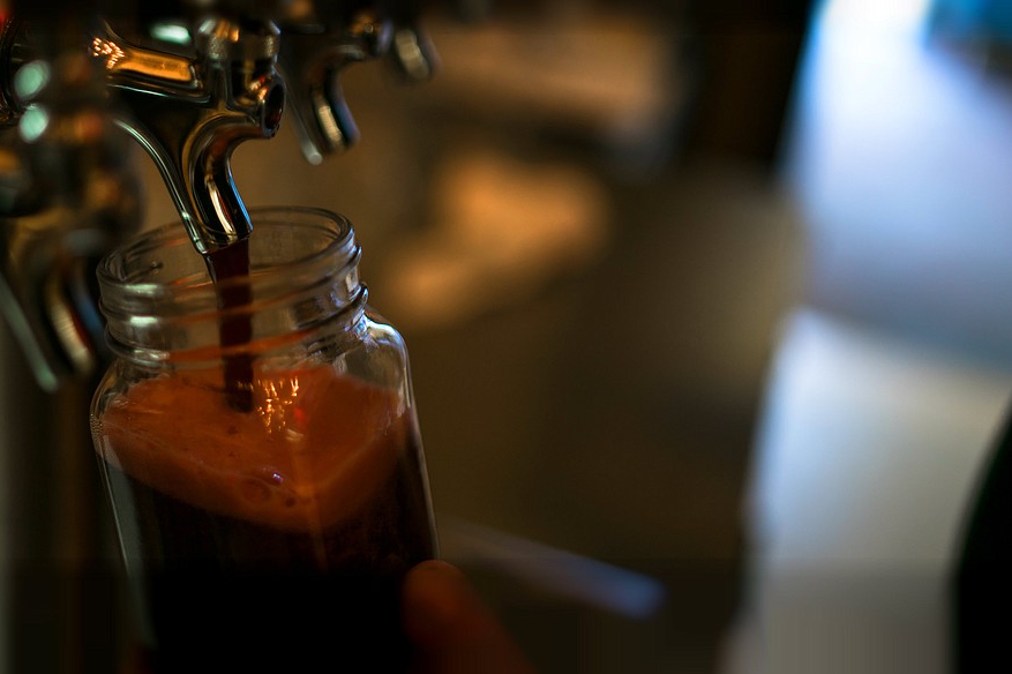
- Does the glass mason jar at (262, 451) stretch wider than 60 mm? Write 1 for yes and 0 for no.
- 1
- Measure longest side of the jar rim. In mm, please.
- I'd put the jar rim at 69 mm.
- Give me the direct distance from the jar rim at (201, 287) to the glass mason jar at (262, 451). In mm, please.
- Close to 46 mm.
